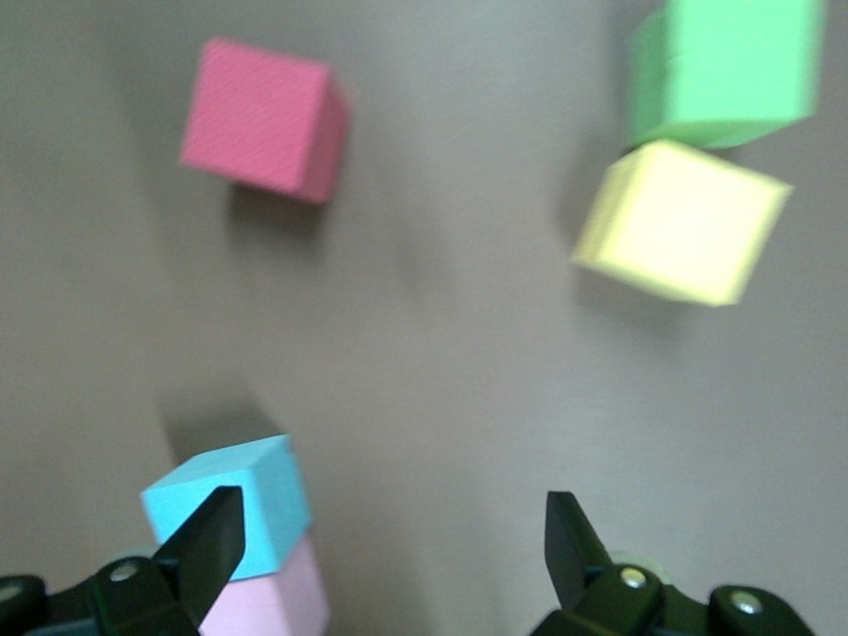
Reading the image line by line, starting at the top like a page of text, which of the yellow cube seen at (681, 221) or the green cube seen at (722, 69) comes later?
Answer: the yellow cube
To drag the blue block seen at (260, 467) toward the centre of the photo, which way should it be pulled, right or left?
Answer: right
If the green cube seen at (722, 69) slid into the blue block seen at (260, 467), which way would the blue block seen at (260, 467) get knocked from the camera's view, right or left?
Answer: left
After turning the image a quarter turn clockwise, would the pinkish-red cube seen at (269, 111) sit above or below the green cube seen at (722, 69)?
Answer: above
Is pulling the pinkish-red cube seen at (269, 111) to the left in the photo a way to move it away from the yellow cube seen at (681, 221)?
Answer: yes
